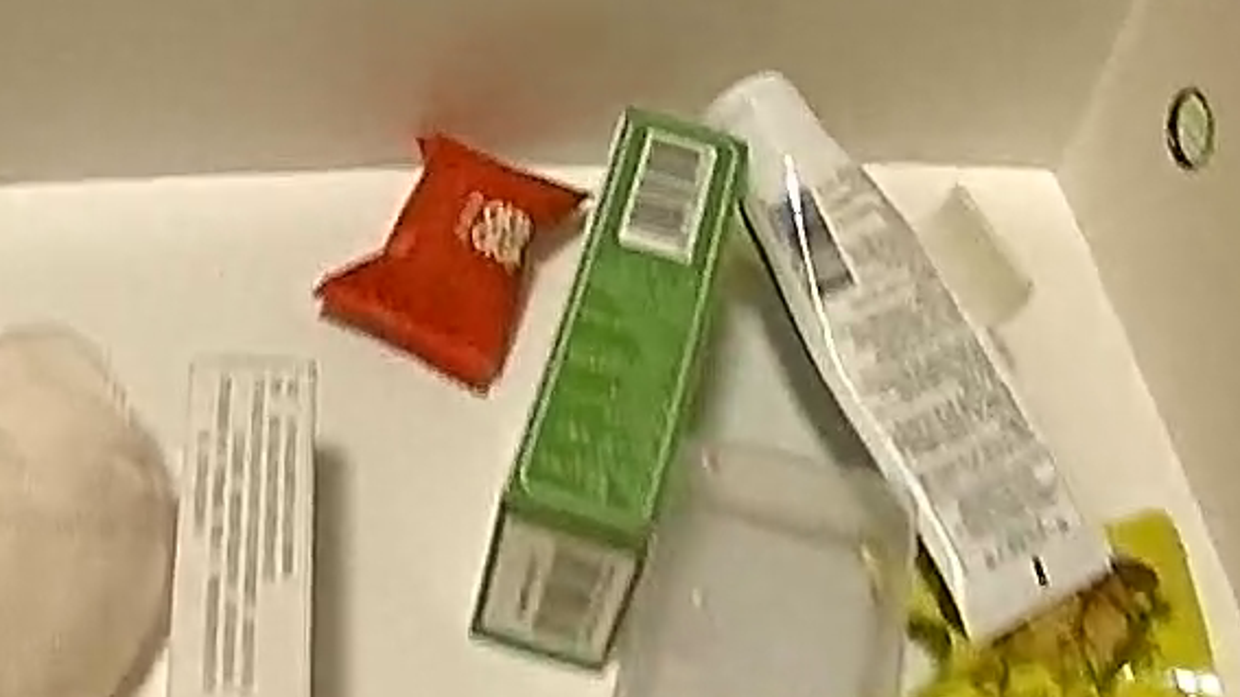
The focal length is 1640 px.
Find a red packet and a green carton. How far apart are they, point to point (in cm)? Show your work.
Red packet: pixel (451, 276), depth: about 38.8 cm
Green carton: pixel (598, 455), depth: about 31.3 cm
Gap across the image: about 5.1 cm
Depth gap = 38.8 - 31.3 = 7.5 cm
Total distance = sqrt(gap across the image^2 + depth gap^2) = sqrt(5.1^2 + 7.5^2) = 9.1 cm
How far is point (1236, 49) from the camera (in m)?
0.351
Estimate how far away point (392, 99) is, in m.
0.407
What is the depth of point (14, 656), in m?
0.295
